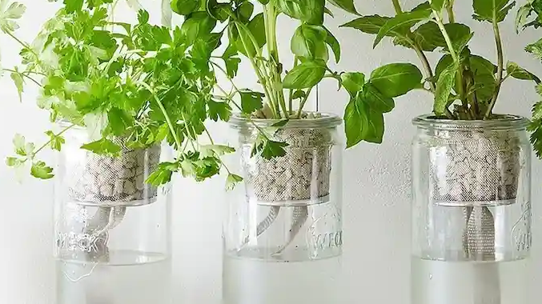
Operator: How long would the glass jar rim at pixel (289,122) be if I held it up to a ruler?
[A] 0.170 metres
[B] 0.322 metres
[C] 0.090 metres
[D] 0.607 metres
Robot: [C]
